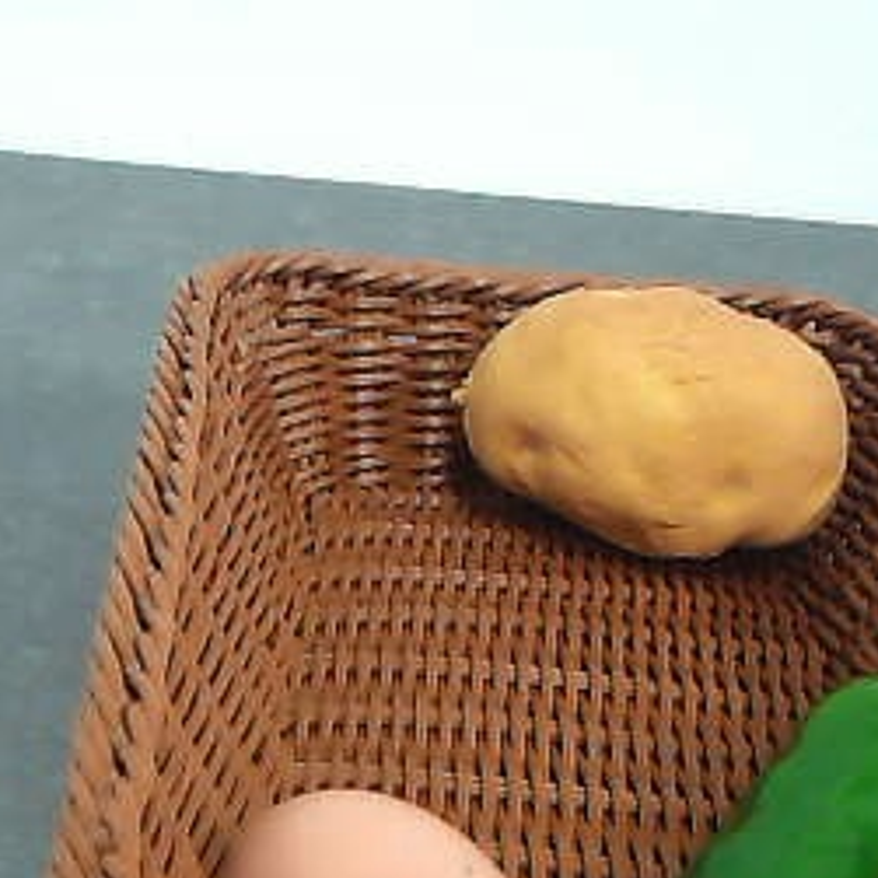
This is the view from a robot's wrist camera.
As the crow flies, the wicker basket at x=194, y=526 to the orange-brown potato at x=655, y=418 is 5.0 inches.
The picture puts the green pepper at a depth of 10.8 inches.
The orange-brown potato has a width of 3.6 inches.
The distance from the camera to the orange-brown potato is 14.7 inches.
